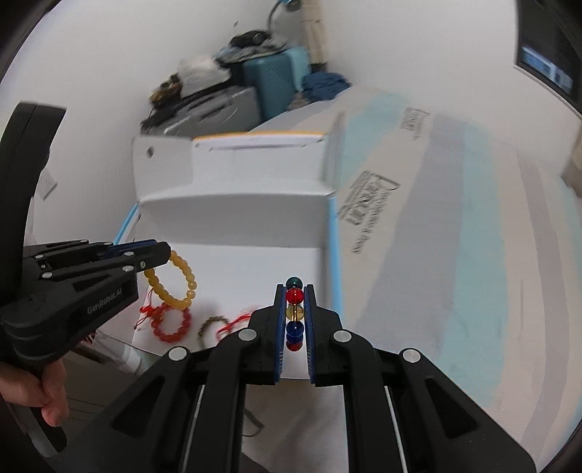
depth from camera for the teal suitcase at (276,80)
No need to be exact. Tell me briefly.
From where the picture was taken, the teal suitcase at (276,80) is about 797 mm away.

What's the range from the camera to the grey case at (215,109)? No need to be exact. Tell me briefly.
The distance between the lens and the grey case at (215,109) is 670 mm.

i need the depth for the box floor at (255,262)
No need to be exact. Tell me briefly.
The distance between the lens and the box floor at (255,262) is 380 mm.

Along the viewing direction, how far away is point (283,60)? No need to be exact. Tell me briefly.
The estimated depth of point (283,60) from the camera is 765 mm.

